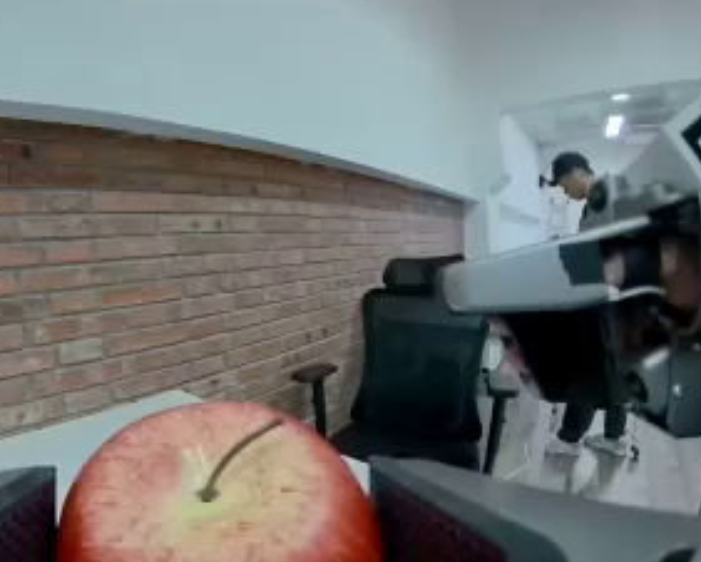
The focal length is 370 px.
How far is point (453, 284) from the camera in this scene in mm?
198

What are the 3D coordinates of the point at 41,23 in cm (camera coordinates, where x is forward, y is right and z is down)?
(47.1, -53.8, -51.7)

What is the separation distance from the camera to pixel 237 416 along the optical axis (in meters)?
0.090

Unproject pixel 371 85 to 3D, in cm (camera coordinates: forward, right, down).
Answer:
(156.7, 12.4, -82.8)

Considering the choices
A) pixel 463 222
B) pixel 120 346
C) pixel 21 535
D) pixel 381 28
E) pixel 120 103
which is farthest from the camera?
pixel 463 222

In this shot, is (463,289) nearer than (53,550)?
No

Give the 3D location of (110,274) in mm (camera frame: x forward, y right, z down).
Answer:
(732, -537, -19)

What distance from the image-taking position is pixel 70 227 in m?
0.652

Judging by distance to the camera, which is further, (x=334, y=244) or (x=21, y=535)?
(x=334, y=244)

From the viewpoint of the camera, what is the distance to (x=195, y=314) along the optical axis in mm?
941

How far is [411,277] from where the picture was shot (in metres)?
1.620

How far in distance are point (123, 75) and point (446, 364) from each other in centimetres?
135.6

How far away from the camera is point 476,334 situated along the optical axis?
1440 millimetres

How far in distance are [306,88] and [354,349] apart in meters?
1.053

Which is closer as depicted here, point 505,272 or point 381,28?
point 505,272

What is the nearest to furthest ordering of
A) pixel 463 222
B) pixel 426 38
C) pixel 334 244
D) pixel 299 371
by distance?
pixel 299 371
pixel 334 244
pixel 426 38
pixel 463 222

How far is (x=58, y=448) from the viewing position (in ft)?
1.707

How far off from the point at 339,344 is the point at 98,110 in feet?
4.000

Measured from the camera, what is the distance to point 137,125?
0.715 metres

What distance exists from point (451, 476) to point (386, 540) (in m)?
0.025

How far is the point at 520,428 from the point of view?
219.0 centimetres

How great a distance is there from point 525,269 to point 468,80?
341.5cm

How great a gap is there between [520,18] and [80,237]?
11.861 feet
